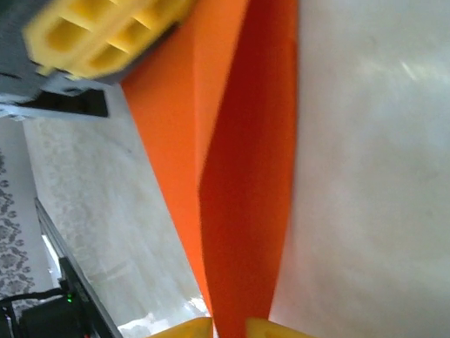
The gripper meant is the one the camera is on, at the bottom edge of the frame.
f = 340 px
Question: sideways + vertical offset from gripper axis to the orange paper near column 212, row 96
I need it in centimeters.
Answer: Left: 0.5 cm, then up: 5.8 cm.

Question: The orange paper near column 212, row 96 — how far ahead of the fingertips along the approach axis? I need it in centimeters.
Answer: 3.1 cm.

